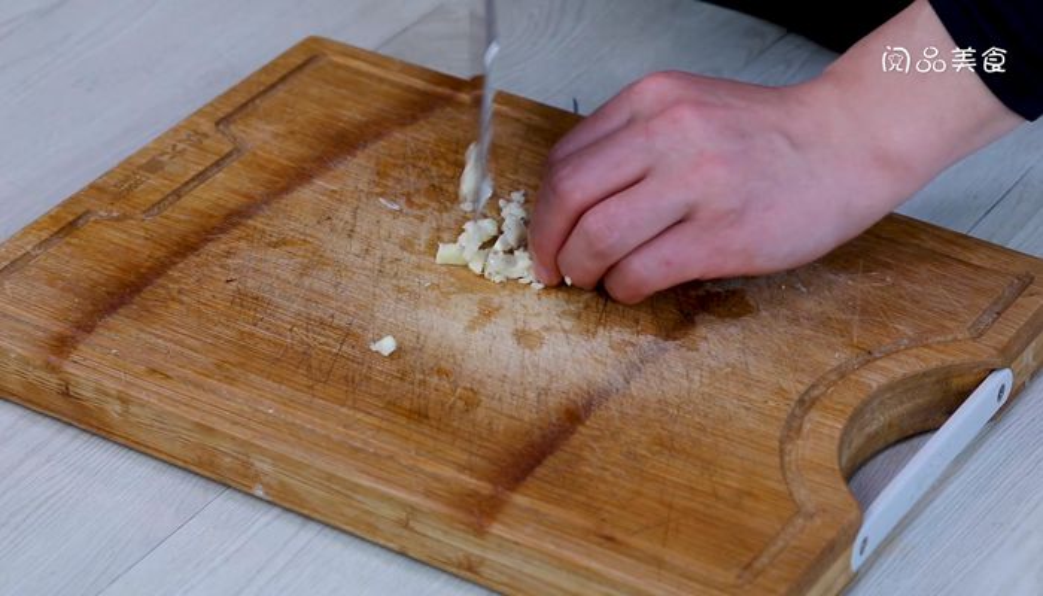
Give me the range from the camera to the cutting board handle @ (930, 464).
101.5 cm, roughly.
